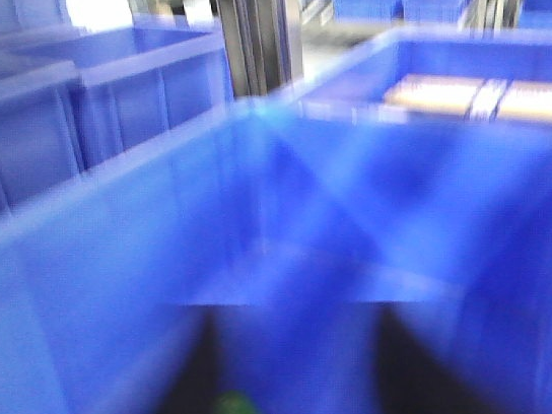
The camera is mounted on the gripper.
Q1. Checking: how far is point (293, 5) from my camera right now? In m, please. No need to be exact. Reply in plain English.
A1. Close to 0.75 m.

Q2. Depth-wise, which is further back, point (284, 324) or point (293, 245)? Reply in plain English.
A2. Point (293, 245) sits farther back.

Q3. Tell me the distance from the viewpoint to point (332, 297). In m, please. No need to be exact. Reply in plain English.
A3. Approximately 0.48 m.

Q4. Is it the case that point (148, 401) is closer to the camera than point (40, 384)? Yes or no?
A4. Yes.

